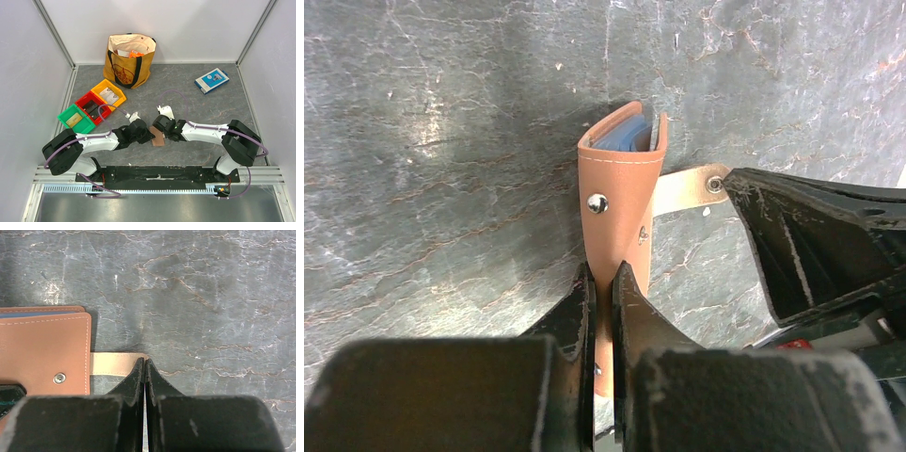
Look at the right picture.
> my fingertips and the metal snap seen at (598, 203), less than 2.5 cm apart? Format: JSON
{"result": false}
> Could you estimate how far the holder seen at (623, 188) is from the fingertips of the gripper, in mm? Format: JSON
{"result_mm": 50}
